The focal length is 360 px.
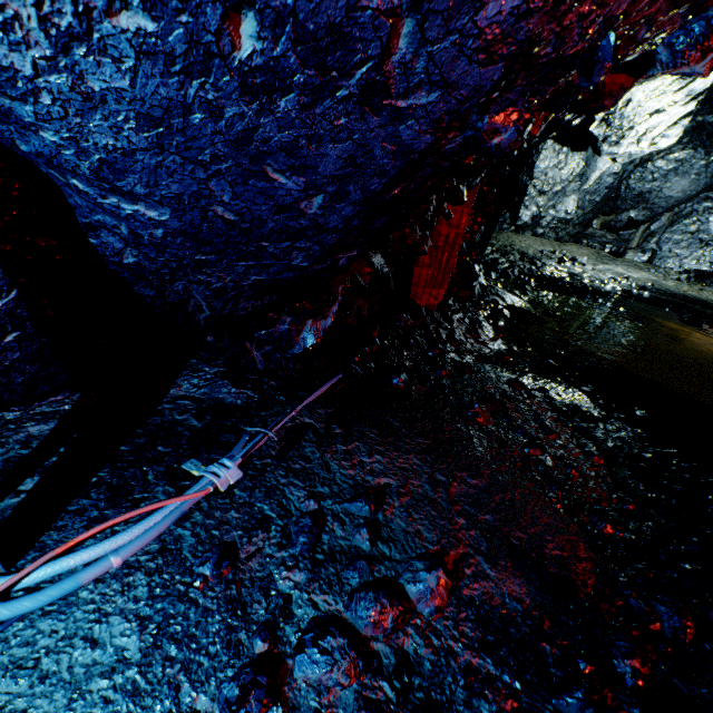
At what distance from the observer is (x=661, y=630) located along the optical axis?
216 cm

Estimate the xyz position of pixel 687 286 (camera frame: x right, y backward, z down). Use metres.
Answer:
(9.57, -10.29, -2.01)

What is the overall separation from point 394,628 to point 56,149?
2.55 m

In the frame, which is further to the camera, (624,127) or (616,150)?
(616,150)

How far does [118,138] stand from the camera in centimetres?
113

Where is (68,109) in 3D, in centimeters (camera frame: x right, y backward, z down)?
(-83, -102, -71)

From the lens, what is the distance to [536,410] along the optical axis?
13.0 feet

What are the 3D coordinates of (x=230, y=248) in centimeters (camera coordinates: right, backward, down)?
(-68, -192, -58)

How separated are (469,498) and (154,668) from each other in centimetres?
215

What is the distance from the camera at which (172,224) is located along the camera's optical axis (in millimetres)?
1647

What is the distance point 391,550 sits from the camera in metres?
2.29

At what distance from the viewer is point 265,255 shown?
2006 mm

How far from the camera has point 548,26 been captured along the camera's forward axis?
875 millimetres

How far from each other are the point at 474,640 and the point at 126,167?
8.98 ft

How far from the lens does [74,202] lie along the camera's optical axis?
164cm

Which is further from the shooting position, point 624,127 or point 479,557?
point 624,127

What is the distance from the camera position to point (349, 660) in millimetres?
1729

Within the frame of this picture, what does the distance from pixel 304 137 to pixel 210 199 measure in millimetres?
537

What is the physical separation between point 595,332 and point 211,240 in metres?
7.18

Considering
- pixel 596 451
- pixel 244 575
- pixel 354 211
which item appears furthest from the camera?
pixel 596 451

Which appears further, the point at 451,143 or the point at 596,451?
the point at 596,451

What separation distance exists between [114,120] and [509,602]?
294 cm

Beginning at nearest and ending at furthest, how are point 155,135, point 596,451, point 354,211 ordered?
1. point 155,135
2. point 354,211
3. point 596,451
